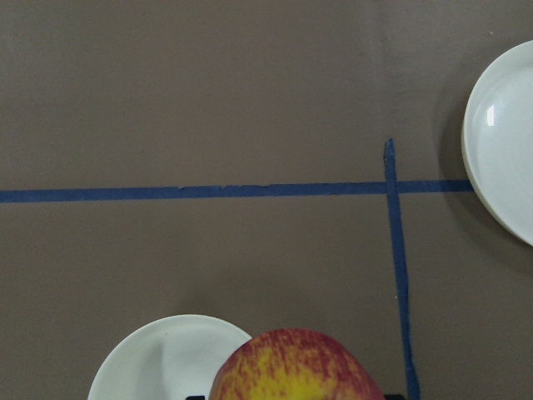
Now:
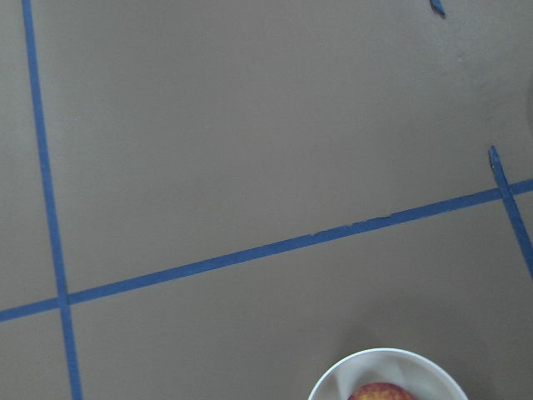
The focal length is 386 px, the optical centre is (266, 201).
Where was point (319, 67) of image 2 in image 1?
out of view
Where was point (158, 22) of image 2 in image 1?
out of view
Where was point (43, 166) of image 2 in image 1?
out of view
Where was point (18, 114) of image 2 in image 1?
out of view
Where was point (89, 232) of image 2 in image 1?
out of view
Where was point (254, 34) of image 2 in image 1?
out of view
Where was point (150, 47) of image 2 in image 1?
out of view
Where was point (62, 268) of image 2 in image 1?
out of view
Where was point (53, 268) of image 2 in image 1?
out of view
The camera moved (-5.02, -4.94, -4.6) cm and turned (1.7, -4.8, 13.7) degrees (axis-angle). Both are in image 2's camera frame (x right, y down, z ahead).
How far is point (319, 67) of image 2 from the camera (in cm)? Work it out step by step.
Match in image 1: out of view, so can't triangulate
Depth by eye: about 36.7 cm
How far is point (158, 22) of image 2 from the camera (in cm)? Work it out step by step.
Match in image 1: out of view, so can't triangulate
Depth by eye: about 39.5 cm
